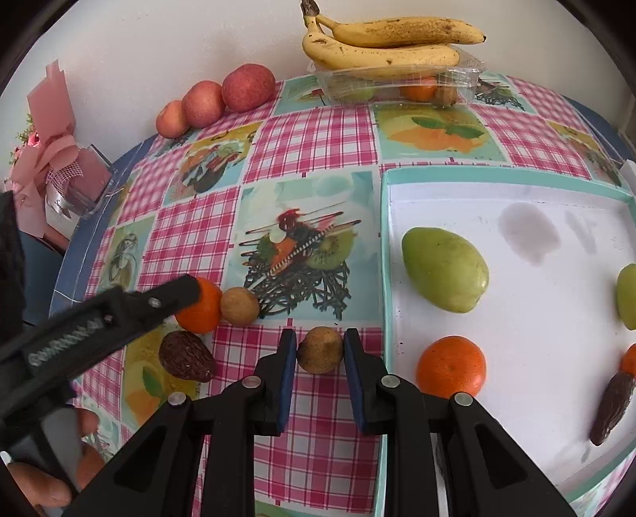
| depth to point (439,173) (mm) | 133 |
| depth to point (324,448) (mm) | 116 |
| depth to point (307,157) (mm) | 197 |
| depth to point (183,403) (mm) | 62 |
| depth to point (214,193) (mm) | 216 |
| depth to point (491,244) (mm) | 128 |
